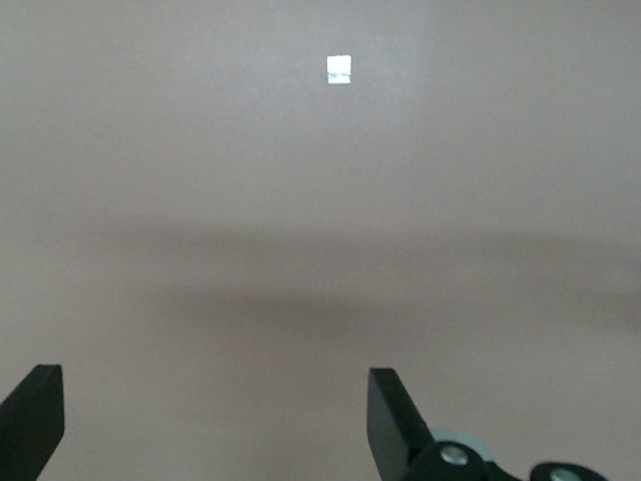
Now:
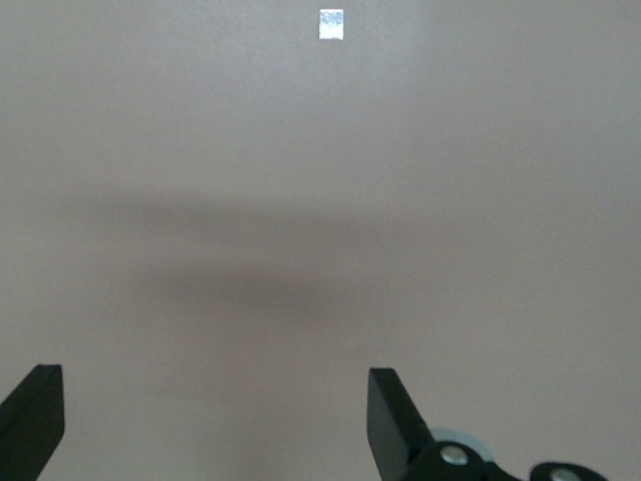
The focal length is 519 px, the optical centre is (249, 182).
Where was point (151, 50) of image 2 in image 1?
[176, 97]
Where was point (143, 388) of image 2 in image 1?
[172, 409]
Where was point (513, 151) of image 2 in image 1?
[513, 181]
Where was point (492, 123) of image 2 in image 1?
[492, 155]
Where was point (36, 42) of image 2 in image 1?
[73, 92]
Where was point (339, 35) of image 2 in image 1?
[347, 79]
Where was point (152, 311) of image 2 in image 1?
[180, 337]
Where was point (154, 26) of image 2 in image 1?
[178, 75]
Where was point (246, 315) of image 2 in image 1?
[267, 340]
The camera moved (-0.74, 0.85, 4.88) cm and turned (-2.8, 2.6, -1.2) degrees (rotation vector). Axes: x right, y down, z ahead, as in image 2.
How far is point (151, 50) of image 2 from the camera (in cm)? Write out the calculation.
Same point in image 1: (176, 97)
Lens distortion: small
With the camera's turn undone = (176, 97) rotated by (2.8, -2.6, 1.2) degrees = (153, 68)
Shift in y = 68 - 50 = 18 px
Pixels from centre = 68 - 182 = -114 px
Depth = (focal length · move down - pixels from centre · move ahead) / shift = (519 · 0.85 - (-114) · 4.88) / 18 = (441.15 - (-556.32)) / 18 = 997.47 / 18 = 55.4 cm
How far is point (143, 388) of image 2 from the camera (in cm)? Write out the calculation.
Same point in image 1: (172, 409)
Lens distortion: small
With the camera's turn undone = (172, 409) rotated by (2.8, -2.6, 1.2) degrees = (145, 379)
Shift in y = 379 - 388 = -9 px, too small to triangulate
Estimated depth ≈ 61.2 cm
